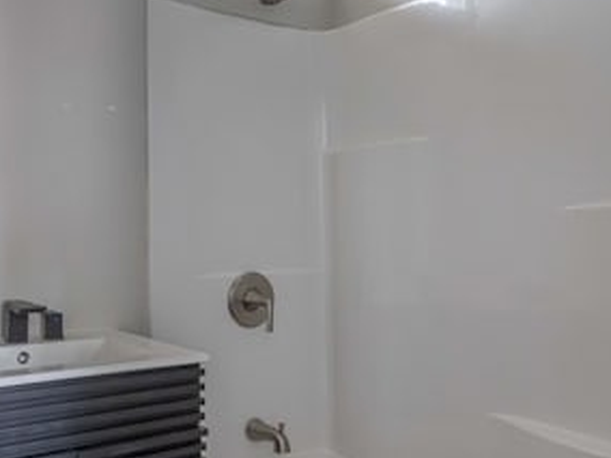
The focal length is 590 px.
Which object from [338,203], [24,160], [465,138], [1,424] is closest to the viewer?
[1,424]

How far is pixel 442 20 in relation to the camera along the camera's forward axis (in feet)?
6.71

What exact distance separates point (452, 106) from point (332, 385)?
1.08 m

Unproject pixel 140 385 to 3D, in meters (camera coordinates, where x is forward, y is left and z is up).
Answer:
(1.32, 0.39, -0.37)

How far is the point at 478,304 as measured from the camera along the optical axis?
190 cm

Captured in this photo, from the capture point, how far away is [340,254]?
2311 mm

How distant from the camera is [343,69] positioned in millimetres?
2347

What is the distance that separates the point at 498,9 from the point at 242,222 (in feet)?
3.28

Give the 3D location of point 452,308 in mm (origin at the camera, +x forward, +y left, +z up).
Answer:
(1965, -441, -260)

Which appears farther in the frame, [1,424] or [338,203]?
[338,203]

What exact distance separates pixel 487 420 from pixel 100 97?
155 cm

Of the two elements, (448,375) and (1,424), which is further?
(448,375)

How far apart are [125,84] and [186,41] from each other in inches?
10.8

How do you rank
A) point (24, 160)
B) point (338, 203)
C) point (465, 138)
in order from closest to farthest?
point (24, 160)
point (465, 138)
point (338, 203)

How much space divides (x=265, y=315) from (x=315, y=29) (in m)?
1.15

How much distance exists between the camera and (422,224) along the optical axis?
81.0 inches

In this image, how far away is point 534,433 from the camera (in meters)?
1.73

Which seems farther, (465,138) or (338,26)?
(338,26)

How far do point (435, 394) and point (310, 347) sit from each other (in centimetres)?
51

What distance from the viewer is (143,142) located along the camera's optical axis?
193cm

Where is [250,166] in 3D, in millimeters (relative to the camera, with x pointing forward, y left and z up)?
(2185, 216, 222)

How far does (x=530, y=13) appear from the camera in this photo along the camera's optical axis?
1.83 metres

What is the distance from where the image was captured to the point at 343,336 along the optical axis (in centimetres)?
228
